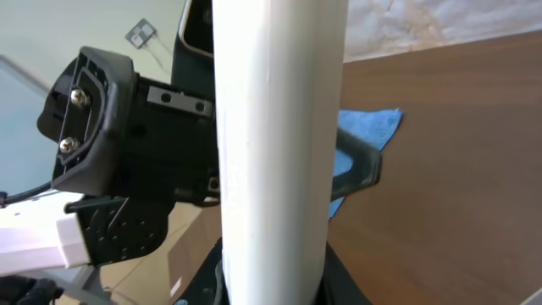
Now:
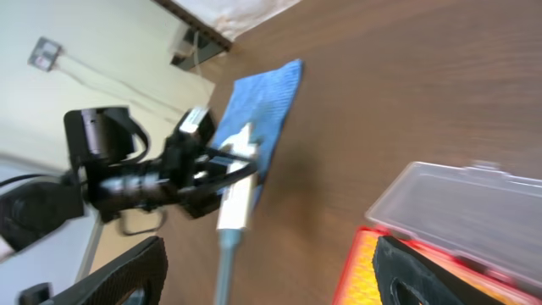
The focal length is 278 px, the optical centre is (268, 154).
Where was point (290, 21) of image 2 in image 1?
[393, 68]
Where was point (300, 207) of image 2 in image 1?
[371, 268]
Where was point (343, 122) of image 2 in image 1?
[447, 193]
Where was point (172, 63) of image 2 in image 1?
hidden
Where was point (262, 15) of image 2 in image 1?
[361, 54]
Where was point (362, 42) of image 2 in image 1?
[486, 115]
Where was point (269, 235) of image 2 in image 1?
hidden
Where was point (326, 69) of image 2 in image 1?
[433, 129]
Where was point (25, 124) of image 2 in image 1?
hidden
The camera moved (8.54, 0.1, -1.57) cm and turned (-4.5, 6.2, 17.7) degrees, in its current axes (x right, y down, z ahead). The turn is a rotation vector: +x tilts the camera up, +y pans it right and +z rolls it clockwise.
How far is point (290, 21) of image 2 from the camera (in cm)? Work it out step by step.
Same point in image 1: (393, 68)
Lens distortion: small
Without the rotation = (393, 68) rotated by (4.5, -6.2, -17.7) degrees = (328, 18)
Shift in x = 328 - 290 = 38 px
Pixels from centre = 328 - 268 = 60 px
Depth = (focal length × move right - pixels from centre × move ahead) / shift = (278 × 8.54 - 60 × (-1.57)) / 38 = (2374.12 - (-94.2)) / 38 = 2468.32 / 38 = 65.0 cm
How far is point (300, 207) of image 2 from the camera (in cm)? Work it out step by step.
Same point in image 1: (371, 268)
Lens distortion: small
Without the rotation = (371, 268) rotated by (4.5, -6.2, -17.7) degrees = (361, 210)
Shift in x = 361 - 300 = 61 px
Pixels from centre = 361 - 268 = 93 px
Depth = (focal length × move right - pixels from centre × move ahead) / shift = (278 × 8.54 - 93 × (-1.57)) / 61 = (2374.12 - (-146.01)) / 61 = 2520.13 / 61 = 41.3 cm
